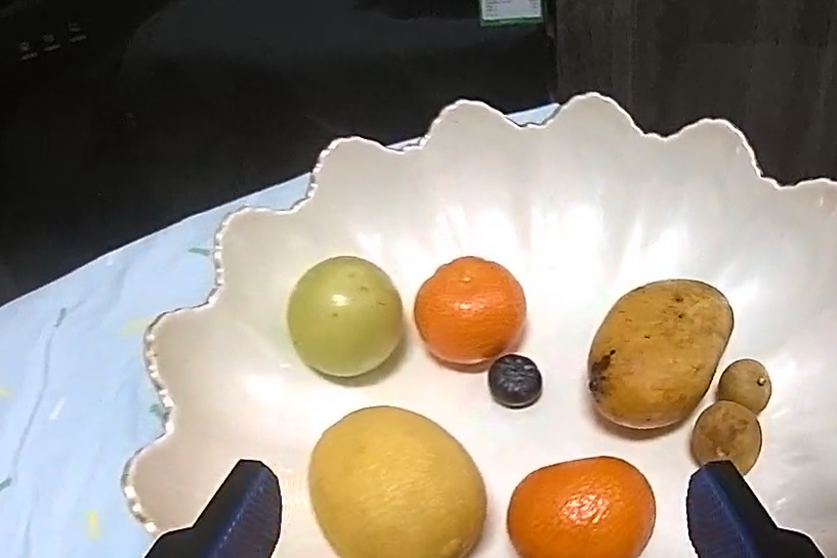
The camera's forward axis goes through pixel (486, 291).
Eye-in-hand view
Input: What is the 3D position of the blueberry relative to the camera, given as x, y, z in cm with axes x right, y down, z forward?
Output: (1.3, 3.1, 24.5)
